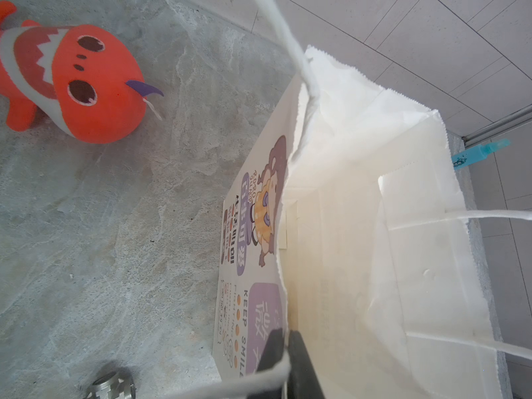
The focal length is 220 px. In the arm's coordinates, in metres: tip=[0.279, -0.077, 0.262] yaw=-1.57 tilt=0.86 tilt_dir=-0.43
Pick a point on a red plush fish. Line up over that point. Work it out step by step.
Red plush fish: at (66, 79)
Where the gripper would land: (253, 327)
Offset right in the image: about -0.161 m
Offset up in the image: about 0.210 m
Image right, in the arm's axes = (cos(yaw), sin(yaw)) = (cos(-1.57), sin(-1.57)) = (0.001, -1.000)
Image up, in the arm's axes = (-sin(yaw), cos(yaw)) = (1.000, 0.001)
Move = offset right * image right + offset up * image up = -0.161 * (0.001, -1.000) + 0.210 * (1.000, 0.001) = (0.210, 0.161) m
New position = tip + move = (0.279, -0.077) + (0.210, 0.161) = (0.489, 0.084) m
Length of the move = sqrt(0.210^2 + 0.161^2) = 0.265 m
Already lined up (within 0.02 m)? 0.265 >= 0.02, so no
